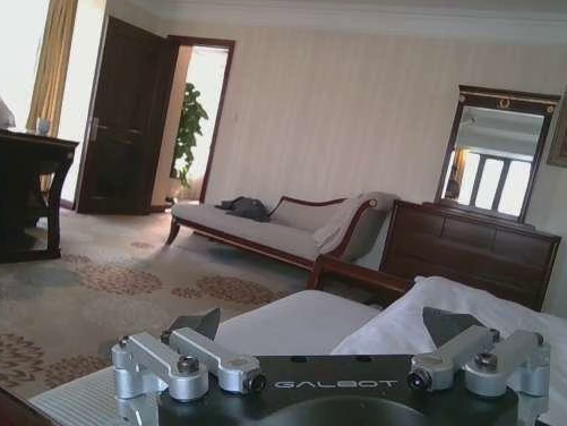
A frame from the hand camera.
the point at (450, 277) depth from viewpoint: 10.3 ft
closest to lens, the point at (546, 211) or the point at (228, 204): the point at (546, 211)
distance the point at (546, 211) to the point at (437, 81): 4.4 ft
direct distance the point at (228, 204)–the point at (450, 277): 6.9 ft
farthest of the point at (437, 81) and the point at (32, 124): the point at (32, 124)
